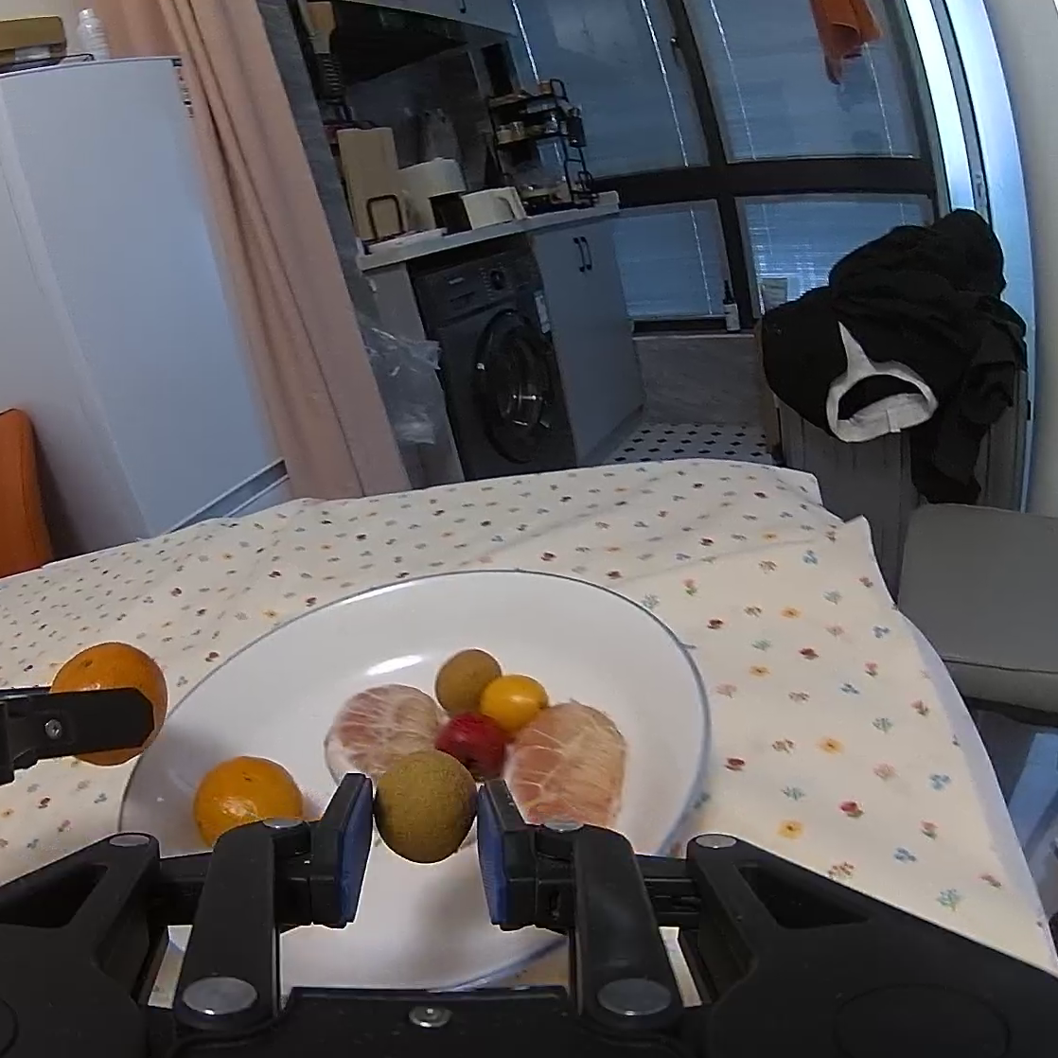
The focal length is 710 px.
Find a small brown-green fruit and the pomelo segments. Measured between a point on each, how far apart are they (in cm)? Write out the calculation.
Small brown-green fruit: at (425, 804), depth ~ 13.0 cm
Pomelo segments: at (567, 759), depth ~ 22.2 cm
Gap in the image plane ~ 4.6 cm
Depth gap = 22.2 - 13.0 = 9.2 cm
Total distance = sqrt(gap in the image plane**2 + depth gap**2) = sqrt(4.6**2 + 9.2**2) = 10.3 cm
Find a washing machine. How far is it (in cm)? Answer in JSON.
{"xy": [518, 379], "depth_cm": 186.9}
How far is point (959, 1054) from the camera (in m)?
0.039
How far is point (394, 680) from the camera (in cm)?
30.3
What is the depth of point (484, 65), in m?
2.159
